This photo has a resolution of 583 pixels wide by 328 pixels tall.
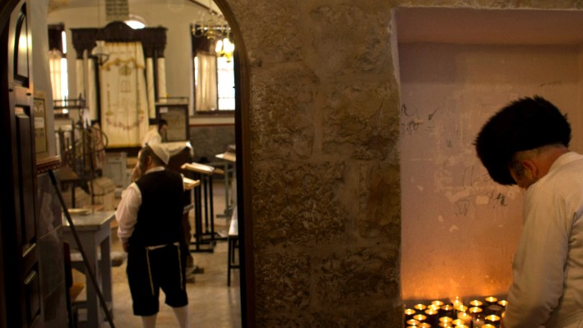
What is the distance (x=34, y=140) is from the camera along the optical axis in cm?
306

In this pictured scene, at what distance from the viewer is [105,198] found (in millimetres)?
10833

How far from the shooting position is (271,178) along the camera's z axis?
1.97 metres

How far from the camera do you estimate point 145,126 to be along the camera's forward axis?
49.4ft

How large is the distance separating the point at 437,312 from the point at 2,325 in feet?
5.55

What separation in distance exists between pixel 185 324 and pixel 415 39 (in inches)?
114

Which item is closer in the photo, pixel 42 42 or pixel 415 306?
pixel 415 306

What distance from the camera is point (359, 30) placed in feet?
6.43

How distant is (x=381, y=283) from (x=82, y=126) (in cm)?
938

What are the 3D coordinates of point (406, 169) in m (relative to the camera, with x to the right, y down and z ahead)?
(0.54, 0.03, 2.64)

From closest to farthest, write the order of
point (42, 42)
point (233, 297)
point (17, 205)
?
point (17, 205)
point (42, 42)
point (233, 297)

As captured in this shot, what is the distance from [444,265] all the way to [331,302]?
2.98 ft

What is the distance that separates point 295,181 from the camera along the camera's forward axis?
1973 mm

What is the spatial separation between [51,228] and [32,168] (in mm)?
518

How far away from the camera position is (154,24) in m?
15.0

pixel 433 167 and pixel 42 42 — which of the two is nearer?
pixel 433 167

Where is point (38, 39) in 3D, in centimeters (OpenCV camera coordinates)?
(-148, -73, 348)

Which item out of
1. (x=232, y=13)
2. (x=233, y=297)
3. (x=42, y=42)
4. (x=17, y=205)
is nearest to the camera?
(x=232, y=13)

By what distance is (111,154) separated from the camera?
14.3 metres

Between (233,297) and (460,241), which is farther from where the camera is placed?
(233,297)

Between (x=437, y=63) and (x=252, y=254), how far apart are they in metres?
1.28

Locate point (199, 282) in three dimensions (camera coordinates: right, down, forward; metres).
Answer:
(-0.95, 1.23, 6.02)

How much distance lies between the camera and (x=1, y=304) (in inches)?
83.7
